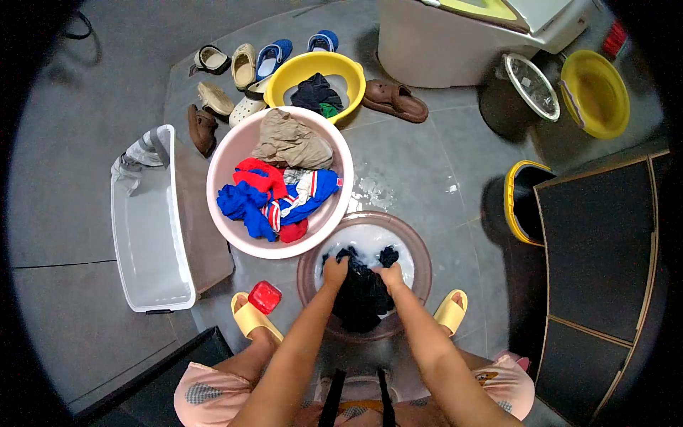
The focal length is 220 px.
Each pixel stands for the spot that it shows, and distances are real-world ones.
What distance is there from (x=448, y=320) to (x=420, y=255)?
249 millimetres

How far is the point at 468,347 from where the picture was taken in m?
0.585

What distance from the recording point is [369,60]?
2.164ft

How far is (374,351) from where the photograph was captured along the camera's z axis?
516 millimetres

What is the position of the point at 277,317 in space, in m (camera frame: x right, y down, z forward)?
(-0.211, 0.338, 0.644)

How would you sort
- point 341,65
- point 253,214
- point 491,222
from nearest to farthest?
point 253,214 → point 341,65 → point 491,222

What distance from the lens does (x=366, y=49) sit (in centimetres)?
67.6

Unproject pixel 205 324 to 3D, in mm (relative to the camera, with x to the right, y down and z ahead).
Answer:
(-474, 379, 584)

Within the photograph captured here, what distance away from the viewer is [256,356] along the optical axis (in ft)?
1.534

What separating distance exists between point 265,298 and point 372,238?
381mm

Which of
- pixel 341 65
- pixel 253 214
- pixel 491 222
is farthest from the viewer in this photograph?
pixel 491 222

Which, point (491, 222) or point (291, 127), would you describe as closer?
point (291, 127)

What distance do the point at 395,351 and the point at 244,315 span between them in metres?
0.469

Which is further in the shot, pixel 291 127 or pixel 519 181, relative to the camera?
pixel 519 181

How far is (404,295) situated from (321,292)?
0.185 meters

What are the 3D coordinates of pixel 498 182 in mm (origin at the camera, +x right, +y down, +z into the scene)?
(565, -119, 635)

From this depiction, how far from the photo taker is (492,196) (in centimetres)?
63.5

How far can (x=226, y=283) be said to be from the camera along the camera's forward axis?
0.635 m

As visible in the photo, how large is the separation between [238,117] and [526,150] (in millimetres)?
1090

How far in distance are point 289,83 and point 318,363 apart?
86.3 cm

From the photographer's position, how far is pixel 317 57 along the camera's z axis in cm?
56.7

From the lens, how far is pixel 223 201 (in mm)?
518
